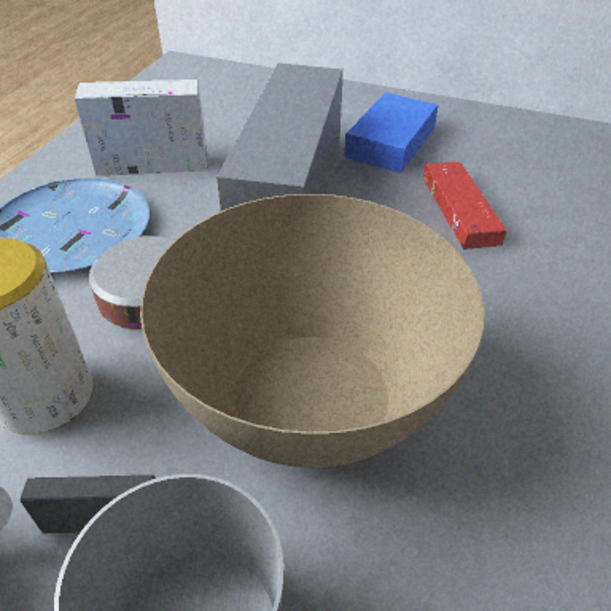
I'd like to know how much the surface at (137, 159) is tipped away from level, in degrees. 90
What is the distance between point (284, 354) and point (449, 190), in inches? 10.3
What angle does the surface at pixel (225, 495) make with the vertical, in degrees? 3
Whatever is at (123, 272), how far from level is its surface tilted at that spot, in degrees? 0
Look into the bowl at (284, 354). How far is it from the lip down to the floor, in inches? 4.0
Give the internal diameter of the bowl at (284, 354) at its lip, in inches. 7.9
